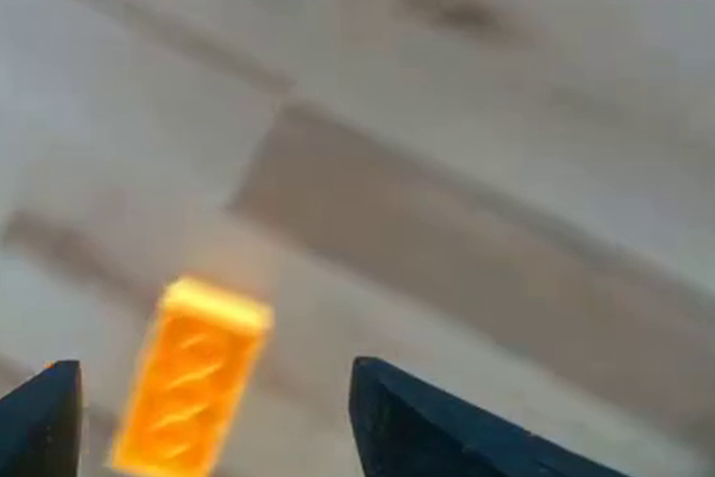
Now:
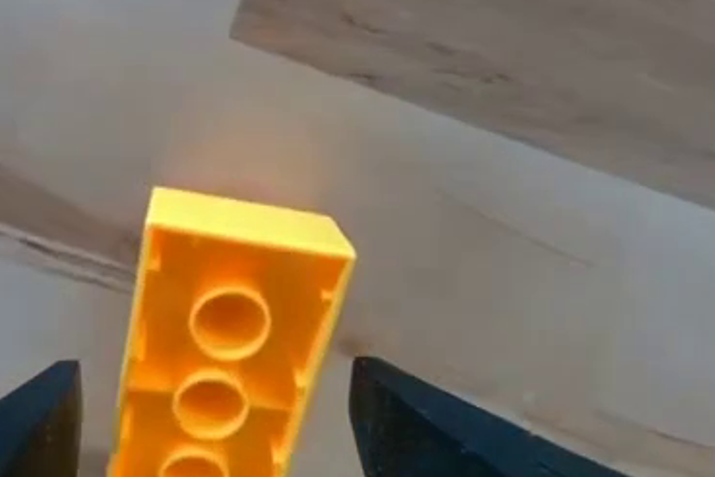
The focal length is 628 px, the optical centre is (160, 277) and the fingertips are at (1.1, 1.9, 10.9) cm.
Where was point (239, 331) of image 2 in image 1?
[206, 356]
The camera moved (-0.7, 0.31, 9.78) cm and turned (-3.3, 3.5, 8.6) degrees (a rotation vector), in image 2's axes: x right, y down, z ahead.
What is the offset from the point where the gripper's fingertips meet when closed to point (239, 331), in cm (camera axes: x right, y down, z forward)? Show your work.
Same point in image 1: (206, 356)
Lens distortion: small
Corrected for the turn = (206, 356) rotated by (3.3, -3.5, -8.6) degrees = (176, 315)
Shift in x = 176 - 239 = -63 px
Pixels from centre = 176 - 160 = 16 px
Depth = (focal length * move right - pixels from centre * move ahead) / shift = (628 * (-0.7) - 16 * 9.78) / (-63) = (-439.6 - 156.48) / (-63) = -596.08 / (-63) = 9.5 cm
Right of the camera = (x - centre x) * depth / focal length = (239 - 160) * 9.5 / 628 = 1.2 cm
Down from the camera = (y - centre y) * depth / focal length = (331 - 277) * 9.5 / 628 = 0.8 cm
From the fingertips = (right, down, depth) - fingertips = (1.2, 0.8, 9.5) - (1.1, 1.9, 10.9) = (0.1, -1.1, -1.4) cm
Would closing now pinch that exact spot? maybe
